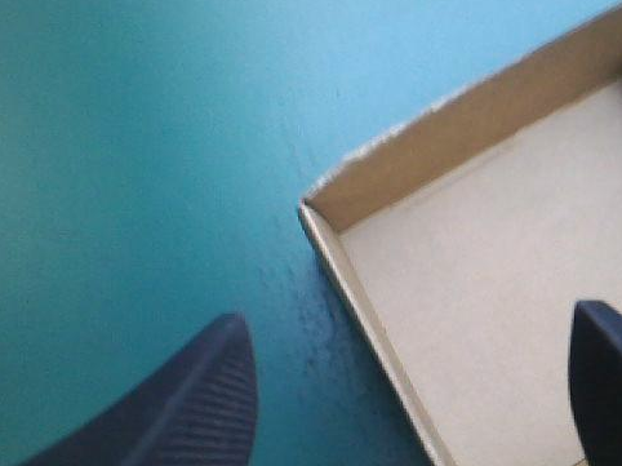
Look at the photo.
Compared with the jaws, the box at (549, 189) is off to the right.
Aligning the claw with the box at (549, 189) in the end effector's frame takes 9.3 cm to the right and 7.5 cm down.
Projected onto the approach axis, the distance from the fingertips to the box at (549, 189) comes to 28.1 cm.
